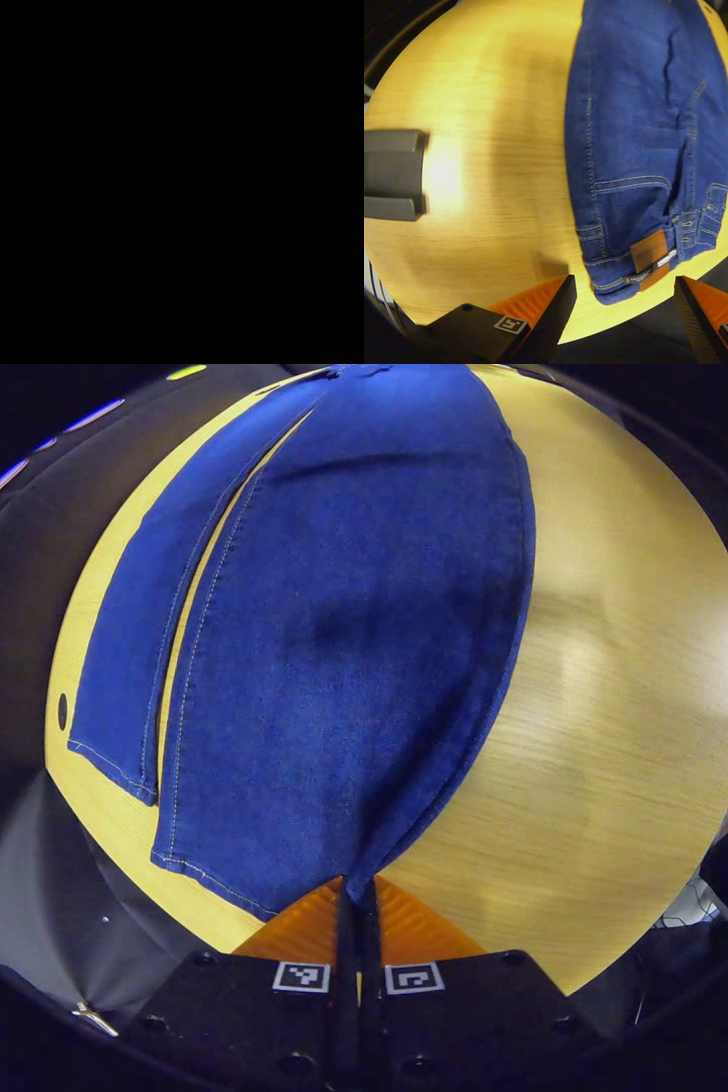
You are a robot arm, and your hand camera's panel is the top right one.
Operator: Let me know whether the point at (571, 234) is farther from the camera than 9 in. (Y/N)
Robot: N
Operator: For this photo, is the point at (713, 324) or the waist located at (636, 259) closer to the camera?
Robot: the point at (713, 324)
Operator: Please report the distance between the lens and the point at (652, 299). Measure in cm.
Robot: 19.6 cm
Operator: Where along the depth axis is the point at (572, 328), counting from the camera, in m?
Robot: 0.153 m
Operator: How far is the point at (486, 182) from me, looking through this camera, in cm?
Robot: 12.9 cm
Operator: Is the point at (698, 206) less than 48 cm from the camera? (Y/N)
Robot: Y
